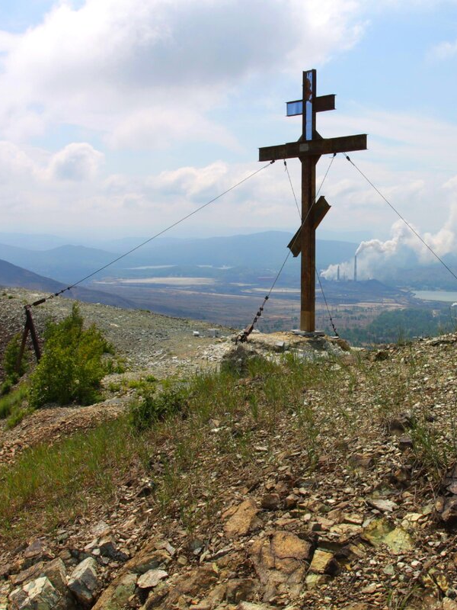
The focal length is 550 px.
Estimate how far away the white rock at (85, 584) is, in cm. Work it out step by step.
Edges: (88, 556), (88, 606)
Actual span ≈ 39.9 cm
Span in the image = 606 - 556 = 50 px
Depth = focal length * actual span / span in the image = 550 * 39.9 / 50 = 438.9 cm
